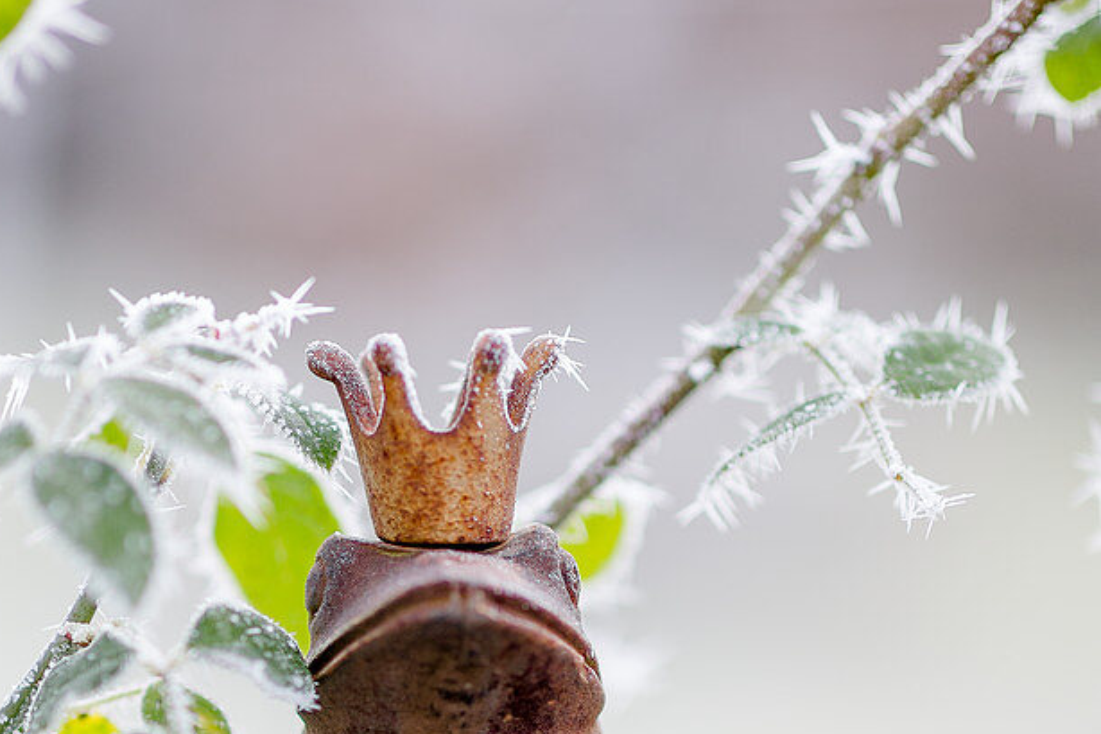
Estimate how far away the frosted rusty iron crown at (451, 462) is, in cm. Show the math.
Edge pixels: (306, 357), (559, 357)
Actual size ≈ 3.7 cm
Size in the image = 559 - 306 = 253 px
Focal length ≈ 8860 px
Depth = focal length * actual size / size in the image = 8860 * 3.7 / 253 = 129.6 cm
